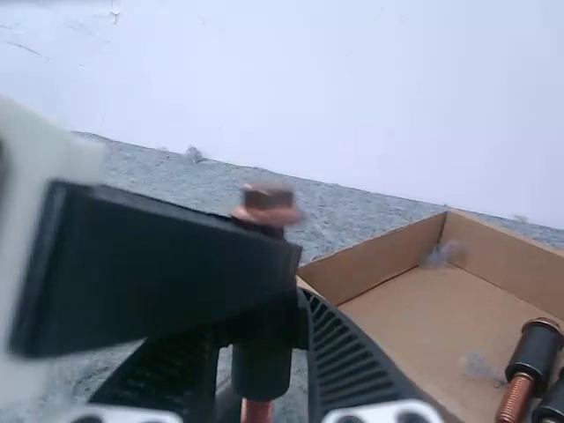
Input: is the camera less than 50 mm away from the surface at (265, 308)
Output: no
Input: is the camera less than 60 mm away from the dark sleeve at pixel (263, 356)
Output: no
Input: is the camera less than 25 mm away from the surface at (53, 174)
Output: no
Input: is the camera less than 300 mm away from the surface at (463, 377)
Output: yes
